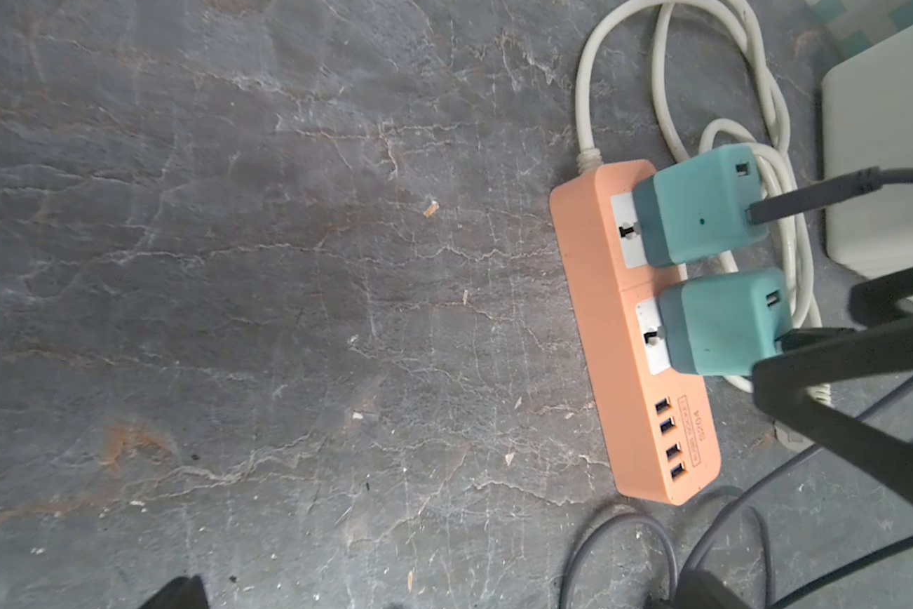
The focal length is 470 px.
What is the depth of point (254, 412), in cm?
16.5
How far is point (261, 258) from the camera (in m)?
0.170
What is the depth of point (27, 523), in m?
0.133
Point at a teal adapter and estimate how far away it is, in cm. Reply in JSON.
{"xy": [692, 203], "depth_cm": 21.0}
